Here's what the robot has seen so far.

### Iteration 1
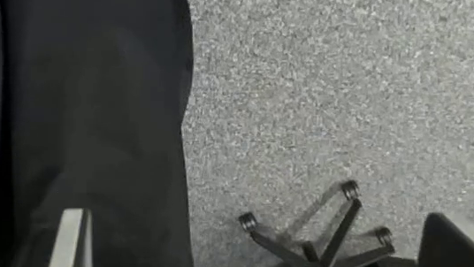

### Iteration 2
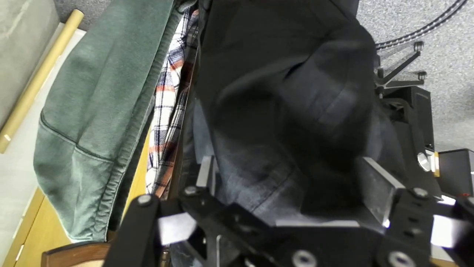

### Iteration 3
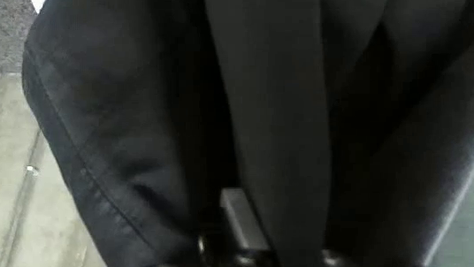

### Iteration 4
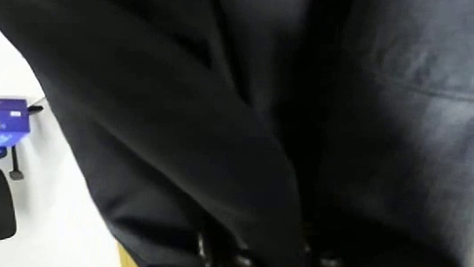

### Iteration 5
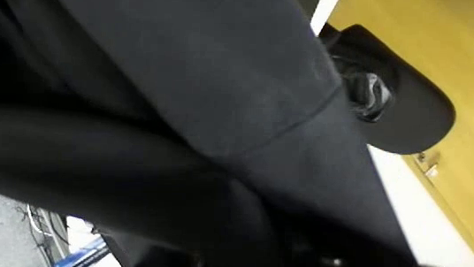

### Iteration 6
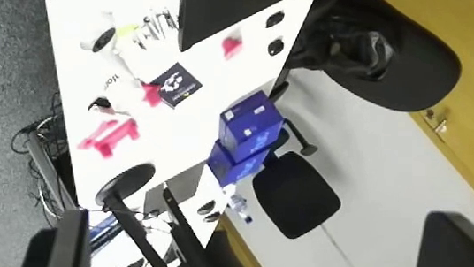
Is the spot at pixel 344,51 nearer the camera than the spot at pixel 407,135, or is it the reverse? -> spot at pixel 344,51
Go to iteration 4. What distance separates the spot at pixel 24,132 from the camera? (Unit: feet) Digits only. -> 6.8
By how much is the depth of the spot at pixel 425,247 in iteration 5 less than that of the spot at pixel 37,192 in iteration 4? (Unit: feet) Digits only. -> 2.0
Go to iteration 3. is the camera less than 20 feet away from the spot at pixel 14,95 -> yes
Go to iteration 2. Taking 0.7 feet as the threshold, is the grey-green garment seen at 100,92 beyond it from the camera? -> yes
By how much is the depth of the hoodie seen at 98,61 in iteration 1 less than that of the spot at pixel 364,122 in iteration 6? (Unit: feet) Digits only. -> 10.6
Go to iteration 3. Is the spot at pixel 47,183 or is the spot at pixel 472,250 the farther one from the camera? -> spot at pixel 47,183
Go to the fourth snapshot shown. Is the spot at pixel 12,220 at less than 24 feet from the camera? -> yes
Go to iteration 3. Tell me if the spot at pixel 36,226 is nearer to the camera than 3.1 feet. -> no
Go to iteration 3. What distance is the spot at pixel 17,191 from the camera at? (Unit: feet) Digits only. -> 7.4
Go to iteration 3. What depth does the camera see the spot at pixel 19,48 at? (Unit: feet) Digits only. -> 7.9
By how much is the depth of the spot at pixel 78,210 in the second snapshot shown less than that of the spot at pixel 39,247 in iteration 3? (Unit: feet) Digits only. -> 5.9
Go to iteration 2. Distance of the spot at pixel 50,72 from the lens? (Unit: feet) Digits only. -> 7.1
